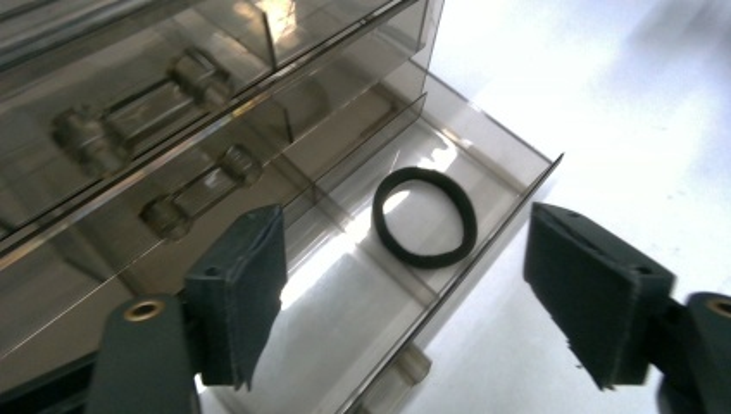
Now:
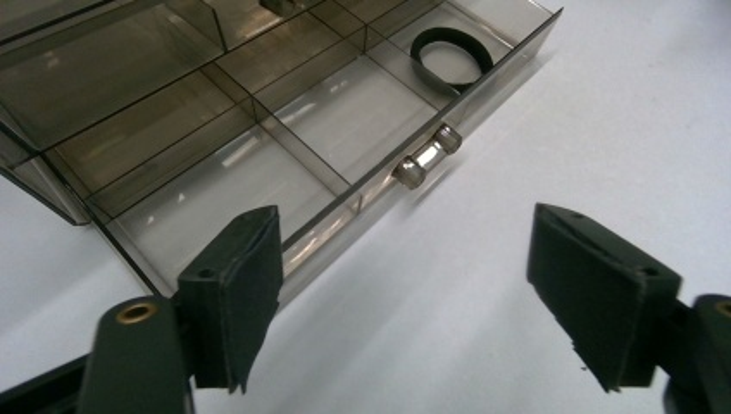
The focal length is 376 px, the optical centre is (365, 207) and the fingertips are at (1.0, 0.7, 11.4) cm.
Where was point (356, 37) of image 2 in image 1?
[307, 193]
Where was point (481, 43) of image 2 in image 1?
[463, 189]
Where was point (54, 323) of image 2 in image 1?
out of view
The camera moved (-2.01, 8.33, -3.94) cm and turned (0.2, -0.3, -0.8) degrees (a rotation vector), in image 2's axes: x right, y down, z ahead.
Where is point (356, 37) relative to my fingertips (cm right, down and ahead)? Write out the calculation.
Match in image 1: (307, 193)
Lens distortion: small
Corrected for the turn = (307, 193) rotated by (-0.2, 0.3, 0.8) degrees = (309, 194)
Parallax in y = 194 - 37 = 157 px
Pixels from centre = 194 - 207 = -13 px
Depth = (focal length × move down - pixels from centre × move ahead) / parallax = (376 × 8.33 - (-13) × (-3.94)) / 157 = (3132.08 - 51.22) / 157 = 3080.86 / 157 = 19.6 cm
Right of the camera = (x - centre x) × depth / focal length = (356 - 365) × 19.6 / 376 = -0.5 cm
Down from the camera = (y - centre y) × depth / focal length = (37 - 207) × 19.6 / 376 = -8.9 cm
From the fingertips = (right, down, depth) - fingertips = (-0.5, -8.9, 19.6) - (1.0, 0.7, 11.4) = (-1.5, -9.6, 8.2) cm
Between the fingers? no
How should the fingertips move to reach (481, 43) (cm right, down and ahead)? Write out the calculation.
Match in image 1: (463, 189)
Lens distortion: small
Corrected for the turn = (463, 189) rotated by (-0.2, 0.3, 0.8) degrees = (465, 192)
Parallax in y = 192 - 43 = 149 px
Pixels from centre = 192 - 207 = -15 px
Depth = (focal length × move down - pixels from centre × move ahead) / parallax = (376 × 8.33 - (-15) × (-3.94)) / 149 = (3132.08 - 59.1) / 149 = 3072.98 / 149 = 20.6 cm
Right of the camera = (x - centre x) × depth / focal length = (481 - 365) × 20.6 / 376 = 6.4 cm
Down from the camera = (y - centre y) × depth / focal length = (43 - 207) × 20.6 / 376 = -9.0 cm
From the fingertips = (right, down, depth) - fingertips = (6.4, -9.0, 20.6) - (1.0, 0.7, 11.4) = (5.4, -9.7, 9.2) cm
Between the fingers? no
